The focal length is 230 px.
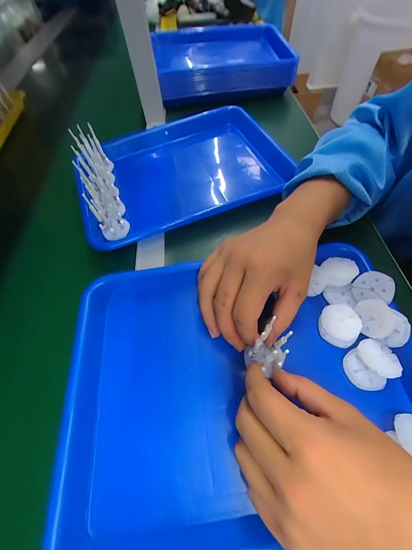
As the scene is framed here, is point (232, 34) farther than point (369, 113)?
Yes

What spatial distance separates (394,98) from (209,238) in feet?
0.887

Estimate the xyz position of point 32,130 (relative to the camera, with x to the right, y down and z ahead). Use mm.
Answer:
(-440, -365, 583)

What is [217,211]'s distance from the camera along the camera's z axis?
331mm

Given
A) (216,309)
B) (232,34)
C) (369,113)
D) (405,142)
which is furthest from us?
(232,34)

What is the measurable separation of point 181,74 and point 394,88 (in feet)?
5.149

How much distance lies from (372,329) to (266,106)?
560 millimetres

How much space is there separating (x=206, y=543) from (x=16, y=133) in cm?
81.1

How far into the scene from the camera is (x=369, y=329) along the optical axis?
0.235 metres

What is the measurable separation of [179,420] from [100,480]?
0.080m

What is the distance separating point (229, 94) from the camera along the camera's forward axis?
1.684 feet

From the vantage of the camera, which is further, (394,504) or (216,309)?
(216,309)

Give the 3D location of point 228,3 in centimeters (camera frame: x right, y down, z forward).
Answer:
(7.3, -89.4, 75.7)

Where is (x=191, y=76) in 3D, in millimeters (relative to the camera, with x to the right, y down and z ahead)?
(-30, -398, 461)

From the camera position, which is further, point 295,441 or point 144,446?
point 144,446

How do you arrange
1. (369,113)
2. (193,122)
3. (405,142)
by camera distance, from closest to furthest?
(405,142)
(369,113)
(193,122)

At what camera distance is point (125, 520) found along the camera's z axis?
18.0 centimetres

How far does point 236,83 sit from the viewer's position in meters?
0.485

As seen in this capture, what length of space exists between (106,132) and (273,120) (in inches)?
48.80

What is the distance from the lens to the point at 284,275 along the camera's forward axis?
0.204 metres

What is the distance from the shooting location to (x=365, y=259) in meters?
0.260

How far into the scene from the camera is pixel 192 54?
58.1 centimetres

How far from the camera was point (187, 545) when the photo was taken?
165mm
